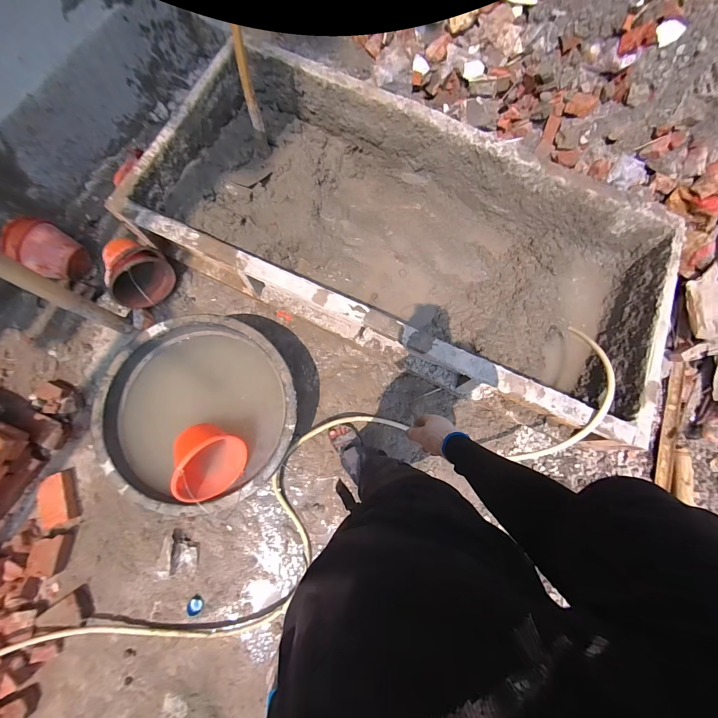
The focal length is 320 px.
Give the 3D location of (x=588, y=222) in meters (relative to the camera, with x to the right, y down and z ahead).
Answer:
(1.029, -0.610, 1.440)

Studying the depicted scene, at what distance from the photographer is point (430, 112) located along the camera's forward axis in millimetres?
1364

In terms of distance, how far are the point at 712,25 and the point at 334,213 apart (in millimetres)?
1576

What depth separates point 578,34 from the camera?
1.293m

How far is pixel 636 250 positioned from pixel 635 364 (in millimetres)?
594

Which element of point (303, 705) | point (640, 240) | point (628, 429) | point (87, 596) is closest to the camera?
point (303, 705)

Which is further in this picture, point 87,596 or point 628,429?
point 87,596

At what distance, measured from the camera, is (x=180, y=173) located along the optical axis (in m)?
1.432

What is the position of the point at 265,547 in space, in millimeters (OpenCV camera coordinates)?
(-377, 762, 1300)

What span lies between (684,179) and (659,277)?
0.497 m

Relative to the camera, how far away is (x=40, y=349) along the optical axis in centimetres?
146.6

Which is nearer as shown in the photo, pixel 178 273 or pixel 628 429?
pixel 628 429

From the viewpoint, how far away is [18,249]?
133.9cm

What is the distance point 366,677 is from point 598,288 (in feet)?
5.737

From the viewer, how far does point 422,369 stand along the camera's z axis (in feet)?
4.477

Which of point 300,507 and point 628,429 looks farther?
point 300,507

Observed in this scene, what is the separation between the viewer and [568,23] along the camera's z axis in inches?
50.96

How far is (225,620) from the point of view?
1.249m

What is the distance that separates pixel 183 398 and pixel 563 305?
170.9 cm

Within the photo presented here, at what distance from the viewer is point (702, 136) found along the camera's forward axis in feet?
4.226

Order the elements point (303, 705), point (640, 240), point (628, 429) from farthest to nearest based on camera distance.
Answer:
1. point (640, 240)
2. point (628, 429)
3. point (303, 705)

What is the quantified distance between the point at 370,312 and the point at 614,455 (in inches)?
48.99

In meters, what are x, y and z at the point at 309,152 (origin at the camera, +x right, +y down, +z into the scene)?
(-0.250, -1.032, 1.607)
